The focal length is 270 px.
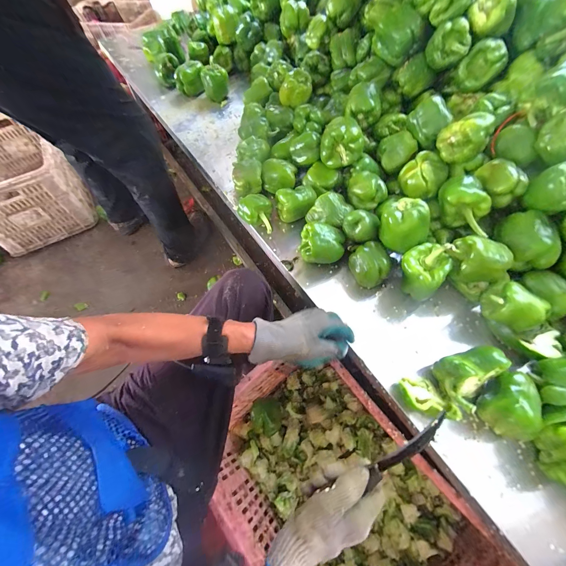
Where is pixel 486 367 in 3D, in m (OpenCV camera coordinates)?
(0.299, 0.125, 0.396)

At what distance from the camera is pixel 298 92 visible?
2.230 feet

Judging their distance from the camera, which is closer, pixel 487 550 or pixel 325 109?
pixel 487 550

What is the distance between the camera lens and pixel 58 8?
0.411m

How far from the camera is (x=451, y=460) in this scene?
397mm

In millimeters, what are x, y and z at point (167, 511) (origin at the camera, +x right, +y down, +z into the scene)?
(-149, 295, 349)

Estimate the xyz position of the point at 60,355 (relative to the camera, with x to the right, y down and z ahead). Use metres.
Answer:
(-0.227, 0.074, 0.276)

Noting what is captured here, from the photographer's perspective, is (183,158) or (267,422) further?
(183,158)

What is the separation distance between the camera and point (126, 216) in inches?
38.74

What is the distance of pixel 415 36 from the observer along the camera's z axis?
0.558 m

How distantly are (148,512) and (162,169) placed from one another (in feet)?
2.247

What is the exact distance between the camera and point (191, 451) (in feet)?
1.402

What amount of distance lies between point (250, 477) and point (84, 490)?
45.2 cm

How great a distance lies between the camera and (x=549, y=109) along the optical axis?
441mm

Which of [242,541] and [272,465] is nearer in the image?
[242,541]

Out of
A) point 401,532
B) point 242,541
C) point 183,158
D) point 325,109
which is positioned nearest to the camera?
point 242,541

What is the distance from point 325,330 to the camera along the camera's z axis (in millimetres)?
397

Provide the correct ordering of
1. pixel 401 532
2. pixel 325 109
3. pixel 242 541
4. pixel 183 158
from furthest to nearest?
1. pixel 183 158
2. pixel 325 109
3. pixel 401 532
4. pixel 242 541

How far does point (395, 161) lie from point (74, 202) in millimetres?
1027

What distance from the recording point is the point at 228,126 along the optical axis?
779 mm

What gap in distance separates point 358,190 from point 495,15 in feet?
1.244

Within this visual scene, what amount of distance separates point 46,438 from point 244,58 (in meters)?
1.057

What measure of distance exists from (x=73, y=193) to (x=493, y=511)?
4.352 ft
